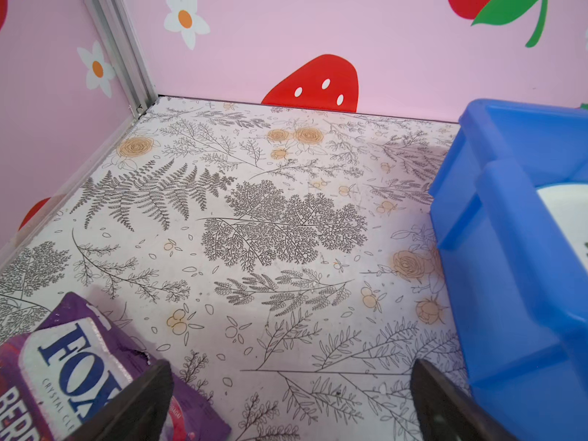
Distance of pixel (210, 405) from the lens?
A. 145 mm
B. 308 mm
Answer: A
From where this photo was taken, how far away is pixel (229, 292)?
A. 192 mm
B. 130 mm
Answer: A
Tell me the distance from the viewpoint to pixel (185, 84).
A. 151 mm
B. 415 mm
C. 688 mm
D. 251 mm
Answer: B
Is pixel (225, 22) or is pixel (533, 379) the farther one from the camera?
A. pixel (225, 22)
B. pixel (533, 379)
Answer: A
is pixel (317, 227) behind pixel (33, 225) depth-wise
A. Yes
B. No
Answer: B
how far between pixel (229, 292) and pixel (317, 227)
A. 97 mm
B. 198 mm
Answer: A
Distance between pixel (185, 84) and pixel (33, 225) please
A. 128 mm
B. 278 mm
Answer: B
